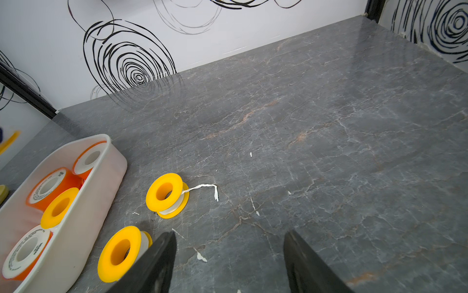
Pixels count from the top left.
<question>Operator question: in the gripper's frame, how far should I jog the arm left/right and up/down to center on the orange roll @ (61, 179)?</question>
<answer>The in-plane displacement from the gripper axis to the orange roll @ (61, 179) amounts to 11.6 inches left and 3.4 inches down.</answer>
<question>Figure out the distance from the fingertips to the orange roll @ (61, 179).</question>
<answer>I estimate 13.7 inches.</answer>
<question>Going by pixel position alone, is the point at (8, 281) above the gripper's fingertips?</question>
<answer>No.</answer>
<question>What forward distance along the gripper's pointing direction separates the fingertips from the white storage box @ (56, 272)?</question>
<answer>Something like 1.9 inches.</answer>
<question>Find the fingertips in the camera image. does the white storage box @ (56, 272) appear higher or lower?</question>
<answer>The white storage box @ (56, 272) is lower in the camera image.</answer>
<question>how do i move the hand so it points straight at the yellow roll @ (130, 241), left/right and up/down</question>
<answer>Move 5.0 inches left and 4.2 inches down to align with the yellow roll @ (130, 241).</answer>
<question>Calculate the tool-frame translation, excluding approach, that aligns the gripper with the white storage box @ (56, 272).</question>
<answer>To line the gripper up with the white storage box @ (56, 272) in its own frame, it should move 8.2 inches left and 4.9 inches down.</answer>
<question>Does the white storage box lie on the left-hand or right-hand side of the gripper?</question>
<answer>Pretty sure it's left.</answer>
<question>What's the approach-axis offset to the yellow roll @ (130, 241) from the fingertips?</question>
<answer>Still 2.9 inches.</answer>
